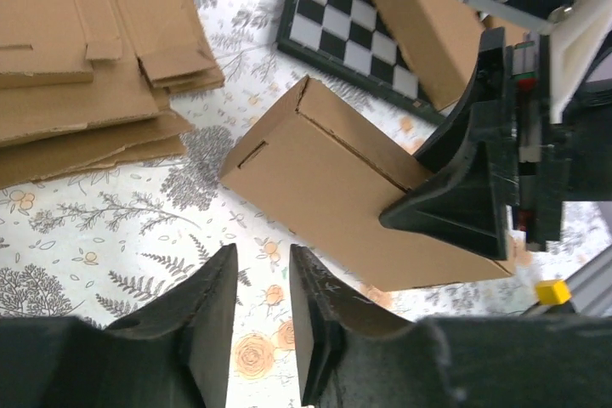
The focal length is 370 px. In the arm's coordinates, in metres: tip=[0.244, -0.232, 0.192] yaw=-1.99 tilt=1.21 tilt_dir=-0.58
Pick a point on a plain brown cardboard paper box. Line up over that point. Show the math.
Plain brown cardboard paper box: at (316, 166)
Where the gripper would land: (181, 289)
Offset right in the picture ≈ 0.059 m
Offset up in the picture ≈ 0.071 m
Picture right, in the arm's axes = (cos(yaw), sin(yaw)) = (cos(-1.99), sin(-1.99)) = (-0.407, -0.913)
Picture up, in the arm's axes = (-sin(yaw), cos(yaw)) = (0.913, -0.407)
Move = offset right × picture right + offset up × picture up = 0.059 × (-0.407, -0.913) + 0.071 × (0.913, -0.407) = (0.041, -0.083) m
New position = tip + move = (0.244, -0.232) + (0.041, -0.083) = (0.285, -0.315) m
Length of the move = √(0.041² + (-0.083)²) = 0.093 m
Already lined up (within 0.02 m)? 0.093 ≥ 0.02, so no
